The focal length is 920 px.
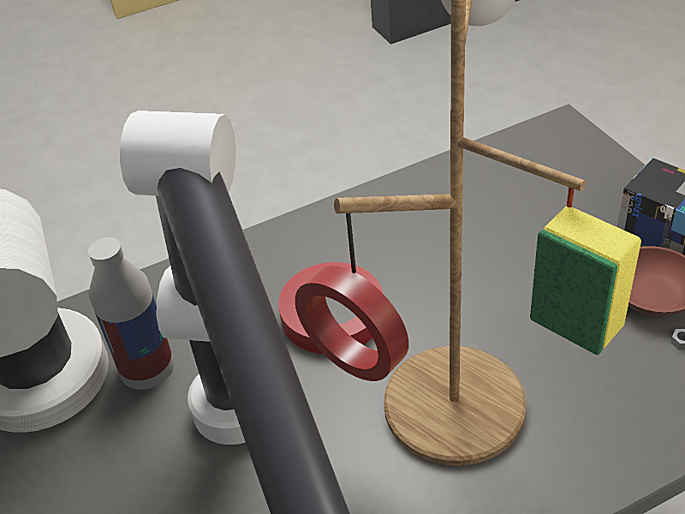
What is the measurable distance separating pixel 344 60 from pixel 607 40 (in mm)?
764

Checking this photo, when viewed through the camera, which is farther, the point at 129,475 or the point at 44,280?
the point at 129,475

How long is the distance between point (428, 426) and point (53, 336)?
37.9cm

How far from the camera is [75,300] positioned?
41.46 inches

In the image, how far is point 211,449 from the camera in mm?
892

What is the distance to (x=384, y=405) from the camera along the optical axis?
89.9 centimetres

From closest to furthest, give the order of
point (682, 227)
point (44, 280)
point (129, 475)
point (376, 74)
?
point (44, 280) < point (129, 475) < point (682, 227) < point (376, 74)

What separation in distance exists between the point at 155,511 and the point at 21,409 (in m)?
0.174

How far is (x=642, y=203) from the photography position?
999mm

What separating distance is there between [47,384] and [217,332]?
0.347m

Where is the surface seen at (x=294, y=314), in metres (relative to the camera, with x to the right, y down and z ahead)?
(-0.052, 0.062, 0.978)

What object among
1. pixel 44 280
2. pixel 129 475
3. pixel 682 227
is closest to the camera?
pixel 44 280

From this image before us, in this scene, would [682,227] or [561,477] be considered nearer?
[561,477]

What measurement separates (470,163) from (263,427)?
2.090ft

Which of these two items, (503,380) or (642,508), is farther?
(503,380)

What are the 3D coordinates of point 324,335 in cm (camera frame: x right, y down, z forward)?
(-1.6, 6.7, 78.8)

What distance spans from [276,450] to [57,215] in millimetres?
1813

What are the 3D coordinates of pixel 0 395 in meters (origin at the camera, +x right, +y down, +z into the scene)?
(-0.342, 0.138, 0.916)

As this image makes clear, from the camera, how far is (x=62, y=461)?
89.6cm

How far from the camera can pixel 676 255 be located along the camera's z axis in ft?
3.260

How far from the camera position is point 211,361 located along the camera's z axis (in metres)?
0.829

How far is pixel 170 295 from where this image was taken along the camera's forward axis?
2.581ft

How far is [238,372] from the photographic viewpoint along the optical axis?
63.8cm
